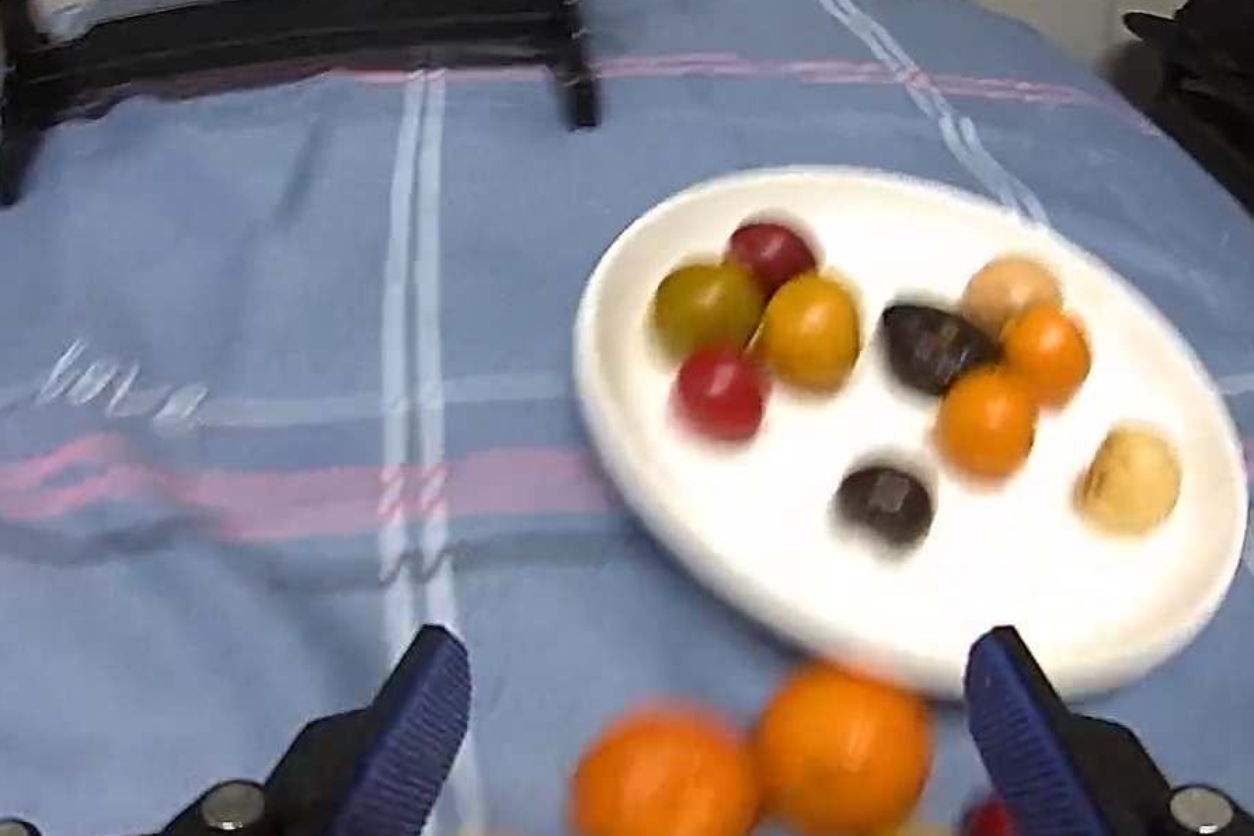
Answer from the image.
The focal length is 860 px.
With pixel columns counted from the left edge, is the white plate at pixel (1100, 606)'s column minus the centre column positive or negative?
Positive

Is the white plate at pixel (1100, 606) closer to the image's right edge than to its left edge?
Yes

